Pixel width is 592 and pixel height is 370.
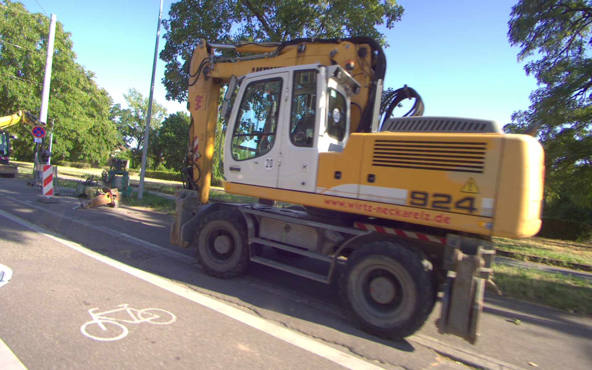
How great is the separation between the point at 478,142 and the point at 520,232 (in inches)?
36.5

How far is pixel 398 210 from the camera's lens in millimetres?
3511

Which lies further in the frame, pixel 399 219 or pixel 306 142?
pixel 306 142

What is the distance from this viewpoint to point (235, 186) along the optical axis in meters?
4.89

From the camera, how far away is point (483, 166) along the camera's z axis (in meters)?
3.07

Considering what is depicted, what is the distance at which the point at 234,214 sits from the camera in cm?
488

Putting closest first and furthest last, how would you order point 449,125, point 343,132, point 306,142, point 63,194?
point 449,125 < point 306,142 < point 343,132 < point 63,194

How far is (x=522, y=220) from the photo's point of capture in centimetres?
291

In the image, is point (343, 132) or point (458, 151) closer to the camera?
point (458, 151)

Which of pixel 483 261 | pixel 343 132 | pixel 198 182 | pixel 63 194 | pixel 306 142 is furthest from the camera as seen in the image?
pixel 63 194

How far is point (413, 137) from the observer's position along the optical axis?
3.44 metres

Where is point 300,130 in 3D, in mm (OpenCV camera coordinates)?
(46, -879, 4406)

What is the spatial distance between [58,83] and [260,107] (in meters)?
31.6

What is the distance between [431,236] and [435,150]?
1.38m

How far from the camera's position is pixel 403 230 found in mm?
4985

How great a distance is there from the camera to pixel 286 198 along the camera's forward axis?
4.35 meters

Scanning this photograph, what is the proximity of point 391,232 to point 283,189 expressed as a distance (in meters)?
1.60

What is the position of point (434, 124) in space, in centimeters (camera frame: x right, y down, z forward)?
(165, -80, 367)

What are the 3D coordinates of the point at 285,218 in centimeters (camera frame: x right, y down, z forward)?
(-19, 40, 497)

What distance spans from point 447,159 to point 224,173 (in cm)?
329

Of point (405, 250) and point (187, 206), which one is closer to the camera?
point (405, 250)

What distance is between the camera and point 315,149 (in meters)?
4.13

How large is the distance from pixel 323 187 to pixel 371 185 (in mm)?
646
